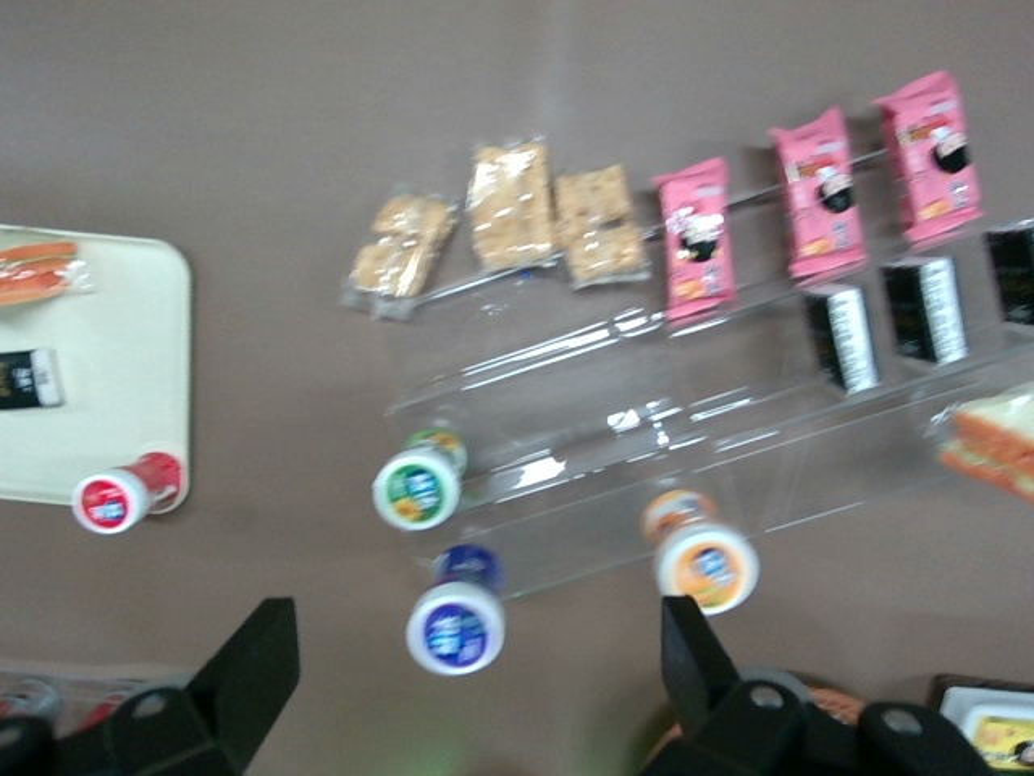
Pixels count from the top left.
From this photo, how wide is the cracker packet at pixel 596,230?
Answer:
67 mm
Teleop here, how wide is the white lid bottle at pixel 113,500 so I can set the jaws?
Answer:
51 mm
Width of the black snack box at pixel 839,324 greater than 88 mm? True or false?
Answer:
False
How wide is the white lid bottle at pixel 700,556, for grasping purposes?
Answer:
56 mm
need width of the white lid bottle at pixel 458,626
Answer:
56 mm
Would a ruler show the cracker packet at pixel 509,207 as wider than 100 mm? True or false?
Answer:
False
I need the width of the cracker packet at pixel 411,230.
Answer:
57 mm
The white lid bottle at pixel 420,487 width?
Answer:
57 mm
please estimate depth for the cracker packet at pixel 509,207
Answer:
539 mm
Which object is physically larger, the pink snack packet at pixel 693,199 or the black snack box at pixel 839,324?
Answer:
The pink snack packet
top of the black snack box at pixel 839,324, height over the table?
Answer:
141 mm
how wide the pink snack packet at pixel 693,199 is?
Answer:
50 mm
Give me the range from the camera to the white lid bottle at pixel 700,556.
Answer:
374 mm
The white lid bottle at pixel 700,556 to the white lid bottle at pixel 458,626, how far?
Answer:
155 mm
